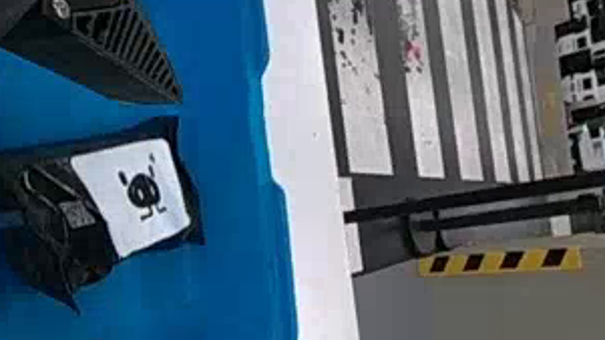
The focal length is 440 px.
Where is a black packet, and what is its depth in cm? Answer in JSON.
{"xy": [53, 228], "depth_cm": 19.5}
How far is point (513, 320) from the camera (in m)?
2.112
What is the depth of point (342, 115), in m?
1.921
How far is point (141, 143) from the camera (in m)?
0.244
